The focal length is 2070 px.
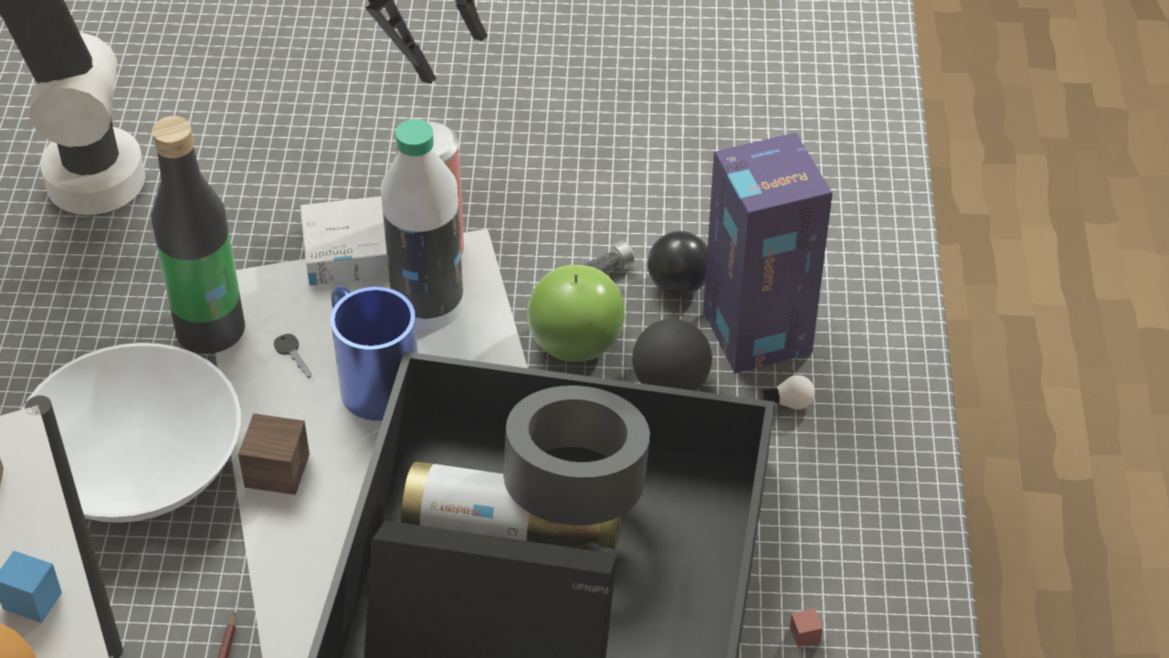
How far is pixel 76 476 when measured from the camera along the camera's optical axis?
65.95 inches

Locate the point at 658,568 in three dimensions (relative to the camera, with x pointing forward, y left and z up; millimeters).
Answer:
(1617, -57, -187)

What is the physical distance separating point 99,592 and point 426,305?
1.317 feet

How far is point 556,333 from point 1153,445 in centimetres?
134.3

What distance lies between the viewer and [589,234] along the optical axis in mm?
1870

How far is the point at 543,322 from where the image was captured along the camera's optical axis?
5.654 ft

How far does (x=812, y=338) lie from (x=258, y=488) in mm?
480

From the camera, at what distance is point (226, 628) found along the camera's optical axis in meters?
1.577

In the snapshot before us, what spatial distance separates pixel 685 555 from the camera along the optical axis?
162.6 cm

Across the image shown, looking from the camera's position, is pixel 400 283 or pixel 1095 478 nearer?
pixel 400 283

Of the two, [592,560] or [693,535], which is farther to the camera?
[693,535]

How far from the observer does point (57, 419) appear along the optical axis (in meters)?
1.688

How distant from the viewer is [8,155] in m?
1.938

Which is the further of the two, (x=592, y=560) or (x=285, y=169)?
(x=285, y=169)

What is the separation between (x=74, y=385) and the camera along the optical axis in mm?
1699

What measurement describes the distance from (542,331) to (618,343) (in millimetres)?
85

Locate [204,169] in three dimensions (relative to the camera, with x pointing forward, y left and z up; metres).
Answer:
(1.926, 0.353, 0.148)
